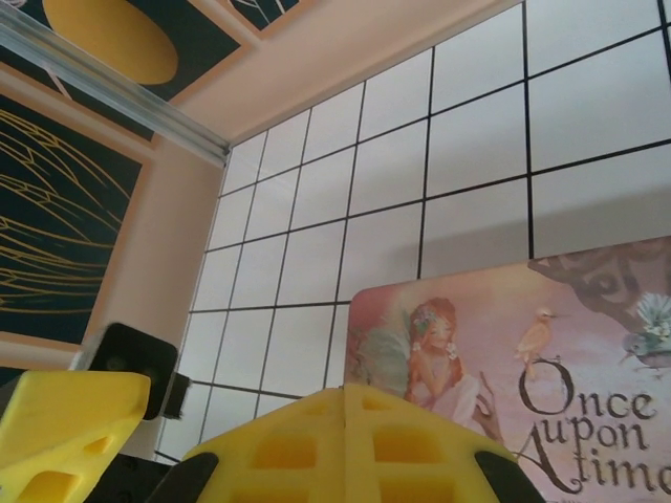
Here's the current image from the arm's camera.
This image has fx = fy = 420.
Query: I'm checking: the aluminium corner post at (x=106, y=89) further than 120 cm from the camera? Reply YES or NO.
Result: NO
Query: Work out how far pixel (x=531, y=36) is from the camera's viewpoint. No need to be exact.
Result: about 39 cm
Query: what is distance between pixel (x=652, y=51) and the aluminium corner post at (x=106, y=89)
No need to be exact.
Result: about 70 cm
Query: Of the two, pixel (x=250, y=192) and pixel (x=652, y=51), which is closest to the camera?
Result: pixel (x=652, y=51)
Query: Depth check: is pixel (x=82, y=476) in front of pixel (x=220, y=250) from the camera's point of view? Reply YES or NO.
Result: YES
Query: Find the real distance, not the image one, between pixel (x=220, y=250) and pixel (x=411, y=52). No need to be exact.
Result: about 39 cm
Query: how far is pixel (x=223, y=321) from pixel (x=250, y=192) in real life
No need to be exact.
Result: about 20 cm
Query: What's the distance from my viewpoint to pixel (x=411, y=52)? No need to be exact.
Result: about 50 cm
